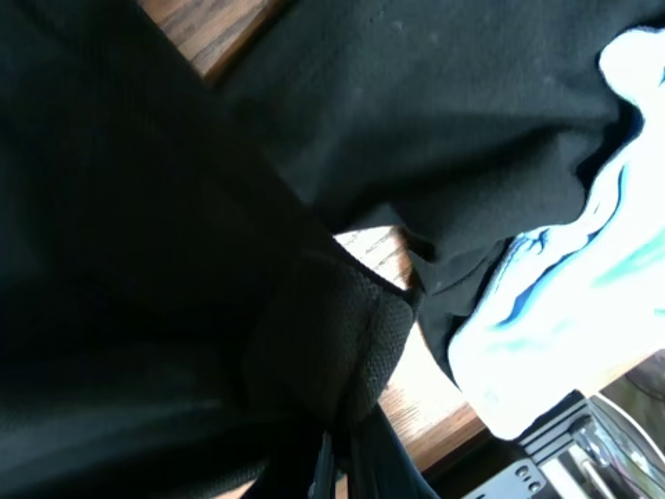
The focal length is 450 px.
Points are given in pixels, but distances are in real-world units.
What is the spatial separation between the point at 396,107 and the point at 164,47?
0.232 feet

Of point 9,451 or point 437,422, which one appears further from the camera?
point 437,422

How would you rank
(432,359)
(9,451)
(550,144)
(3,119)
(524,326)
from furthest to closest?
(432,359)
(524,326)
(550,144)
(9,451)
(3,119)

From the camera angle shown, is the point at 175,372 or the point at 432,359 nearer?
the point at 175,372

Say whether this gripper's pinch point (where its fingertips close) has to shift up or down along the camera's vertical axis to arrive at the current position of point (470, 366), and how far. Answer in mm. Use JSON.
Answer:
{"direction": "down", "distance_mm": 23}

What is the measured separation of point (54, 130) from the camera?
0.12 meters

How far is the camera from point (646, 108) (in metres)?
0.16

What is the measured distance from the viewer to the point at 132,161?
12.6cm

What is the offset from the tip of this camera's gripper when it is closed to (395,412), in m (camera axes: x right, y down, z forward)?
(0.034, 0.056, 0.155)

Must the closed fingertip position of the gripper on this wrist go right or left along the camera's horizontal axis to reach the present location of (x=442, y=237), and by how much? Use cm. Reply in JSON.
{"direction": "right", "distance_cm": 3.0}

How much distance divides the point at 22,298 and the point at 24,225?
2.5 centimetres

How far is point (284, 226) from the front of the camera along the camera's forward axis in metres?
0.14

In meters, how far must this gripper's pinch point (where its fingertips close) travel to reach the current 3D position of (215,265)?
0.07

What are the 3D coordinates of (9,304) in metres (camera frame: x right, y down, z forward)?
(-0.097, 0.016, 0.135)

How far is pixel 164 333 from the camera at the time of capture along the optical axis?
5.84 inches

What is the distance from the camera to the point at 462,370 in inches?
8.72

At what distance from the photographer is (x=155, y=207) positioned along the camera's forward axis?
133 millimetres

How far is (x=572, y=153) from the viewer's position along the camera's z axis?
0.523 feet

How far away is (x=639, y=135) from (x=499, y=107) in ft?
0.17

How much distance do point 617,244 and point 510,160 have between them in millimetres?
81

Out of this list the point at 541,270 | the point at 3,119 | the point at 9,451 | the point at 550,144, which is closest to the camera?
the point at 3,119

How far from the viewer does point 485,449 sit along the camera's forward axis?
0.971ft

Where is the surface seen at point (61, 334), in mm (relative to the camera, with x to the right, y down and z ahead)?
(-85, 27, 141)

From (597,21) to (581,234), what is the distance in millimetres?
81

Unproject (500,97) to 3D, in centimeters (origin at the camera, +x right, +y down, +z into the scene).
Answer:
(5.7, -5.1, 15.0)

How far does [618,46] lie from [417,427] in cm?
21.7

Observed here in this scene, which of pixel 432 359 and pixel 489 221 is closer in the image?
pixel 489 221
